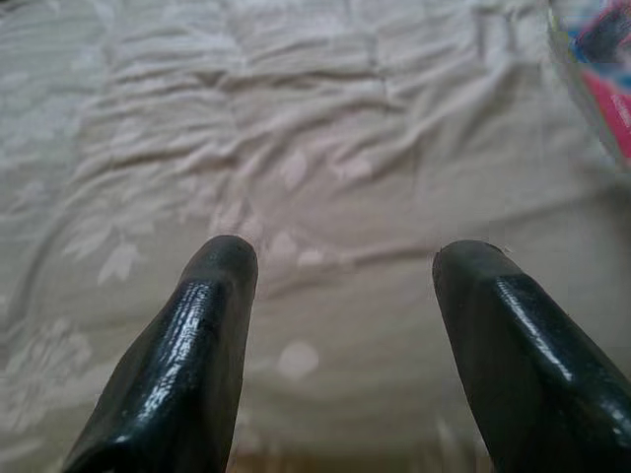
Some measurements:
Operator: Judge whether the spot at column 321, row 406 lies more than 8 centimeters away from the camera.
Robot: yes
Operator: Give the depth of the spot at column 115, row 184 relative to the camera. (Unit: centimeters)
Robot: Depth: 31.1 centimeters.
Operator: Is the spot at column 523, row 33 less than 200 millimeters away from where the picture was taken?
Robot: no
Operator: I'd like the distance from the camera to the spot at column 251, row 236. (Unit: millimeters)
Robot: Depth: 271 millimeters.
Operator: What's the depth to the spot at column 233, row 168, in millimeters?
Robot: Approximately 310 millimeters.
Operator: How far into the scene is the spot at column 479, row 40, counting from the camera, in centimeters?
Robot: I'd estimate 38.2 centimeters.
